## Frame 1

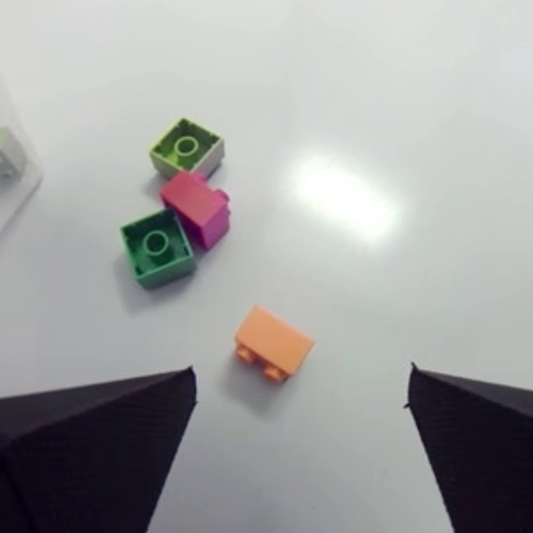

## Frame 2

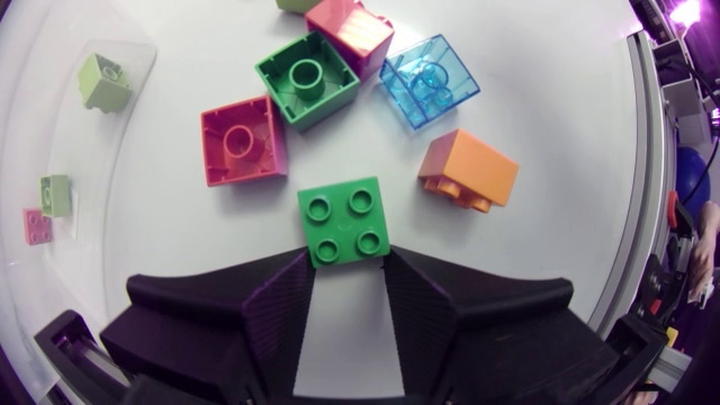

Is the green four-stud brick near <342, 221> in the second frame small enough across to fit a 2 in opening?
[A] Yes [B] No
[A] Yes
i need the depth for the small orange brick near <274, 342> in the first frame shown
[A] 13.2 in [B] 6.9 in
[B] 6.9 in
